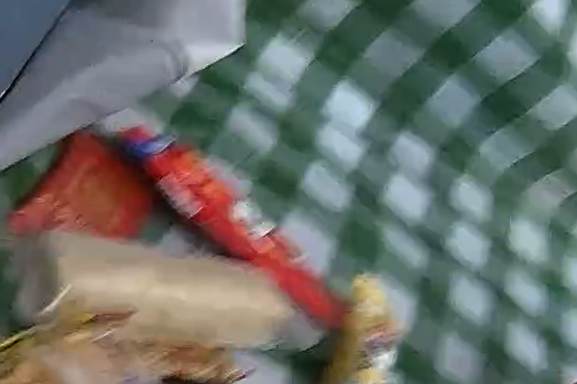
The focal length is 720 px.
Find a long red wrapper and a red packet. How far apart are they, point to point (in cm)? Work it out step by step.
Long red wrapper: pixel (228, 221), depth ~ 34.1 cm
Red packet: pixel (83, 202), depth ~ 31.0 cm
Difference in the image plane ~ 6.3 cm
Depth difference = 34.1 - 31.0 = 3.1 cm
Distance = sqrt(difference in the image plane**2 + depth difference**2) = sqrt(6.3**2 + 3.1**2) = 7.0 cm
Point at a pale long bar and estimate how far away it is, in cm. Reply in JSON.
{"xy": [161, 294], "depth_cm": 28.2}
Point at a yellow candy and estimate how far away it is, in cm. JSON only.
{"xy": [359, 367], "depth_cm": 33.6}
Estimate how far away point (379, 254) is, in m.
0.436
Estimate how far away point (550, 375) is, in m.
0.487
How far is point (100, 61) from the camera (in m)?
0.324
